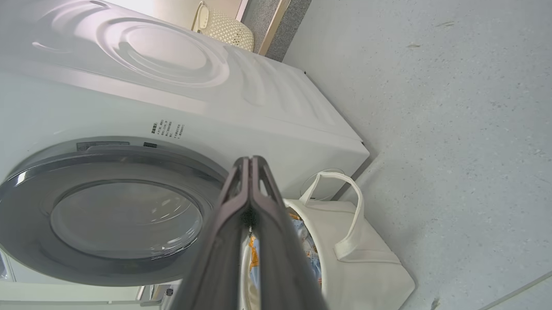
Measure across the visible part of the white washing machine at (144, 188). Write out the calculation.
Real size: about 65.0 cm
Edge pixels: (144, 15), (144, 283)
Size in pixels = 283 - 15 = 268 px
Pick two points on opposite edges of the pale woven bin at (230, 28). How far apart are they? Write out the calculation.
Real size: about 24.6 cm
Edge pixels: (196, 15), (253, 37)
Size in pixels = sqrt((253 - 196)^2 + (37 - 15)^2) = 61 px
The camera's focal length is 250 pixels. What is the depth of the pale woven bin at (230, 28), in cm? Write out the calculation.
Depth = focal length * real size / size in pixels = 250 * 24.6 / 61 = 100.8 cm
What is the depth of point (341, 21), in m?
0.791
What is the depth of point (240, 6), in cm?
123.8
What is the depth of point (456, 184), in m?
0.417
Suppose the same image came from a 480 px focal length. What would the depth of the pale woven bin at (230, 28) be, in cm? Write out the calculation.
Depth = focal length * real size / size in pixels = 480 * 24.6 / 61 = 193.6 cm
